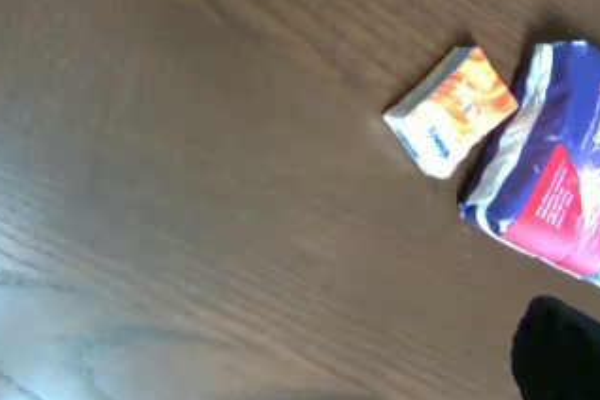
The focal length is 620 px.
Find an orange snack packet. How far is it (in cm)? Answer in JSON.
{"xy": [461, 102], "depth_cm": 38.3}
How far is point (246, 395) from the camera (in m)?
0.393
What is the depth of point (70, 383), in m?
0.368
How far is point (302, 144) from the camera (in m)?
0.396
